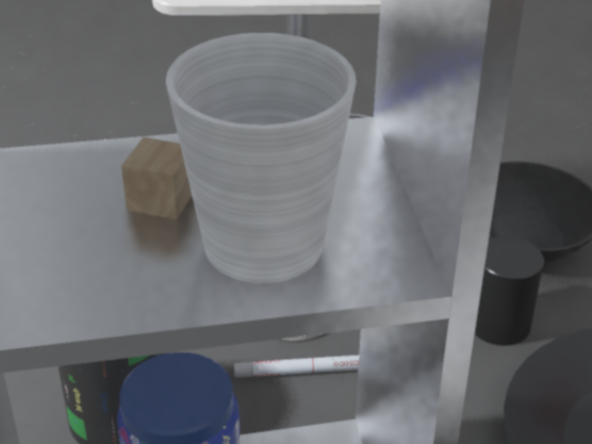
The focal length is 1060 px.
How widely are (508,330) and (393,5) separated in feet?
1.256

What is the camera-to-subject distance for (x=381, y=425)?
688mm

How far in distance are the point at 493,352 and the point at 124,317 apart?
0.447 m

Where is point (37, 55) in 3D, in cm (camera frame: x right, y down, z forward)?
(-29.9, -19.2, 123.3)

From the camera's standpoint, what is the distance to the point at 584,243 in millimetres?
903

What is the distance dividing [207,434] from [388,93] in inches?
8.50

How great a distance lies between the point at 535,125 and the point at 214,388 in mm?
630

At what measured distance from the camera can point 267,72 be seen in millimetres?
507

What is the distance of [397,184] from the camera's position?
0.566 m

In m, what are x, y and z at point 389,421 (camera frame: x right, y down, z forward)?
(0.059, 0.125, 0.664)

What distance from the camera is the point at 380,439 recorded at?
0.696 meters

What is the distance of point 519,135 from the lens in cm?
111.0

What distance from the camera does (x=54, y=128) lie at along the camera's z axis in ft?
3.651

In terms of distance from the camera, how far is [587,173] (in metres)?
1.057

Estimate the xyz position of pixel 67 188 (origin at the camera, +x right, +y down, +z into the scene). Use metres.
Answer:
(-0.120, -0.017, 0.560)

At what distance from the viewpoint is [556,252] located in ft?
2.945
